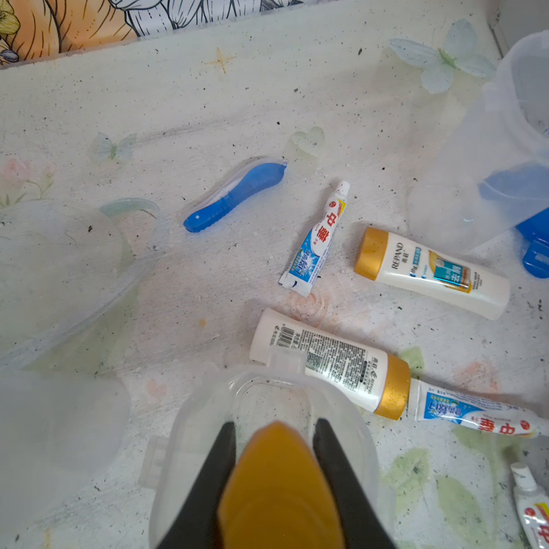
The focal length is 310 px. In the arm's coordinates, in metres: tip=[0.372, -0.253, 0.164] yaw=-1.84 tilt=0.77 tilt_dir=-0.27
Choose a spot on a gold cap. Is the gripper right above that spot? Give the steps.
Gold cap: at (371, 254)
Going straight down, the gripper lands at: (278, 440)
Gap right in the picture ~ 0.075 m
Gap up in the picture ~ 0.103 m
Picture right, in the arm's axes = (cos(yaw), sin(yaw)) = (cos(-1.84), sin(-1.84)) = (-0.266, -0.964)
Picture up, in the arm's axes = (-sin(yaw), cos(yaw)) = (0.964, -0.266)
Move = gap right * picture right + gap up * picture up = 0.075 * (-0.266, -0.964) + 0.103 * (0.964, -0.266) = (0.079, -0.100) m
New position = tip + move = (0.372, -0.253) + (0.079, -0.100) = (0.451, -0.353) m
Length of the move = sqrt(0.079**2 + (-0.100)**2) = 0.127 m
Lined up (within 0.02 m)? 0.127 >= 0.02, so no
